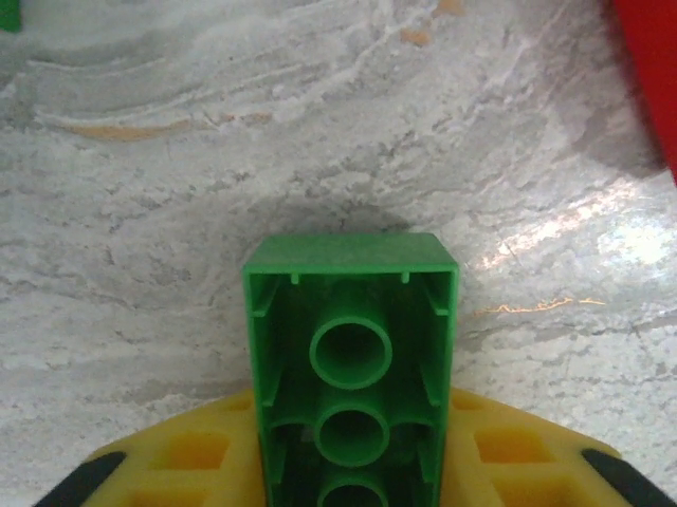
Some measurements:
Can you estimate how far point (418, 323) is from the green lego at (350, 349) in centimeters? Approx. 1.4 centimeters.
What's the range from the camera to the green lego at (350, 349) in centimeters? Approx. 7.7 centimeters.
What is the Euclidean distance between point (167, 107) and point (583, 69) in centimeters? Approx. 7.5 centimeters.
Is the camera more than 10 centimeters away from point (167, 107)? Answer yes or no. No.
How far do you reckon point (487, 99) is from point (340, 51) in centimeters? Approx. 2.8 centimeters.
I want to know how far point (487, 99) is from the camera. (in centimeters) Approx. 7.5 centimeters.
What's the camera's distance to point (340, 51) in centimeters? Approx. 7.2 centimeters.
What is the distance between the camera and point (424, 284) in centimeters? Approx. 7.1 centimeters.
